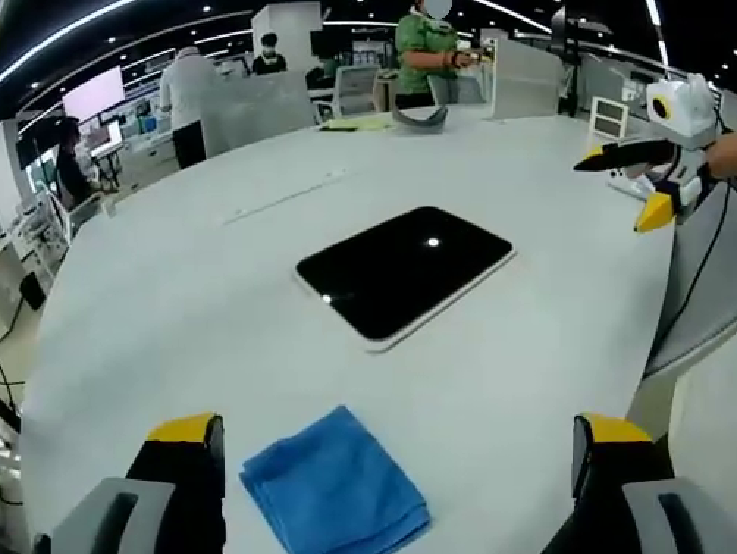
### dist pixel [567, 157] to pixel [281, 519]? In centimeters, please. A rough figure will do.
About 95cm.

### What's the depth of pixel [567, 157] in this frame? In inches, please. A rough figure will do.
27in or so.

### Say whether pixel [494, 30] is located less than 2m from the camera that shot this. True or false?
False

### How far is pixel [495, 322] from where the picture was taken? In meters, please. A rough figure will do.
It's 0.28m away.

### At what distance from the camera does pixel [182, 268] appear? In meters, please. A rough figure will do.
Looks like 0.40m.

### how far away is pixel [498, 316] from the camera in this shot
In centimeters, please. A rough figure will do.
It's 28cm away.

